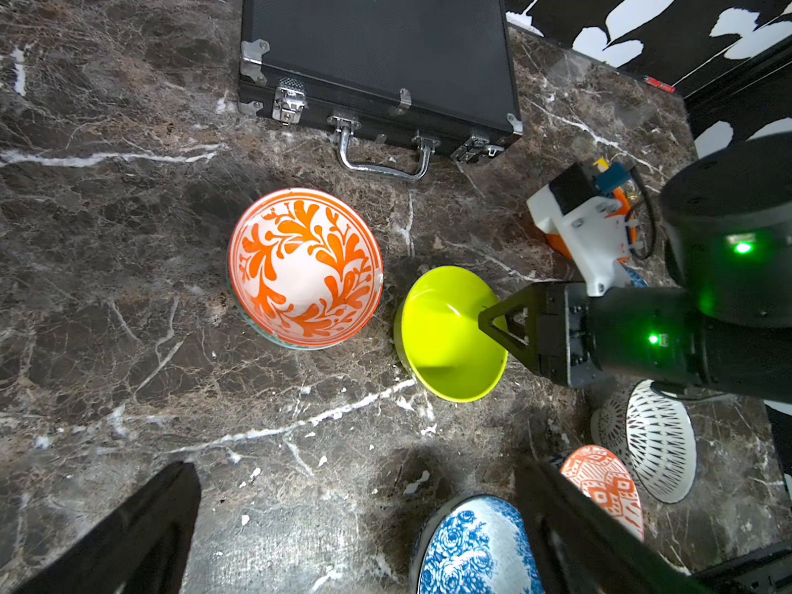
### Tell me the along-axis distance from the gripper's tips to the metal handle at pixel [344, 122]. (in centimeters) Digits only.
30.1

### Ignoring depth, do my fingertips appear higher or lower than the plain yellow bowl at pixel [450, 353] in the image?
lower

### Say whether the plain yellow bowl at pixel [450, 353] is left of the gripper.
no

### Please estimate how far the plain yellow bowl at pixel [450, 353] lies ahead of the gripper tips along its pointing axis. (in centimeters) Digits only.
20.5

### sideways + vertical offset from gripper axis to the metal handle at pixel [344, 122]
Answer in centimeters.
1.3 left, then 7.6 up

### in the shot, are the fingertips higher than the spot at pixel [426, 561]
yes

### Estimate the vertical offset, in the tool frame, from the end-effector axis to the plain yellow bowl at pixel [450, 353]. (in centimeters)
11.5 down

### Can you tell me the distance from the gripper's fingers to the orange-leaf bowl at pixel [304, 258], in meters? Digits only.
0.210

